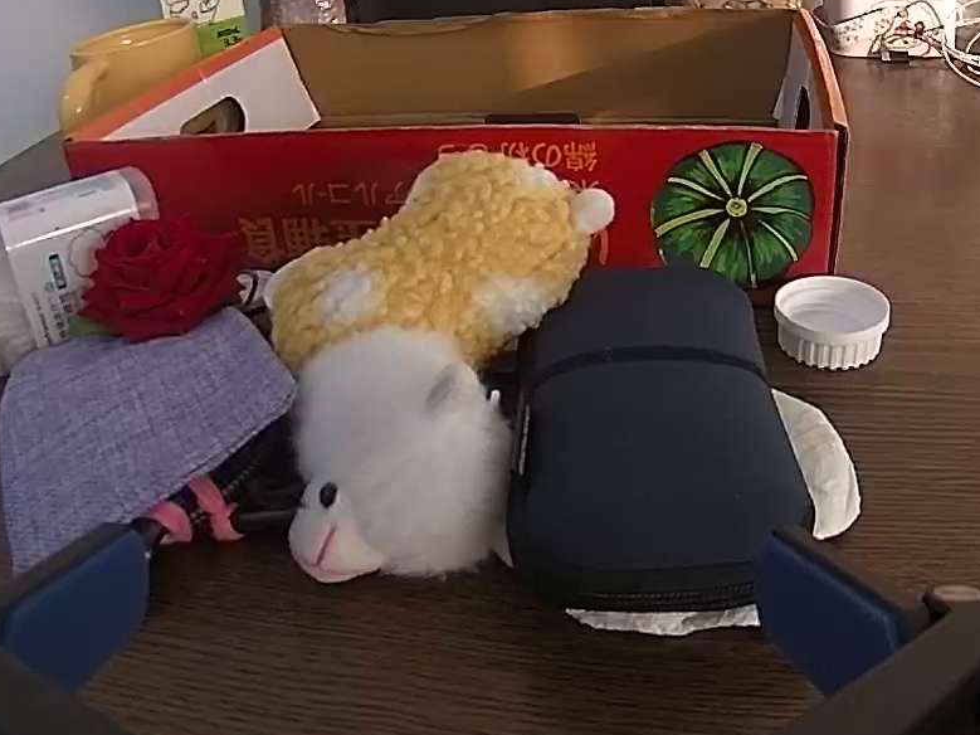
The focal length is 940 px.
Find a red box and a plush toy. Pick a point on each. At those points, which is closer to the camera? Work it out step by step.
Red box: at (266, 169), depth ≈ 36.9 cm
Plush toy: at (490, 237), depth ≈ 26.3 cm
Compare the depths: 26.3 < 36.9
Answer: plush toy
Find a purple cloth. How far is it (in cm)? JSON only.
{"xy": [106, 424], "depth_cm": 27.2}
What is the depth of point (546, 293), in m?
0.271
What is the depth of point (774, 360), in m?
0.308
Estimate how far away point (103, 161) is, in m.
0.396
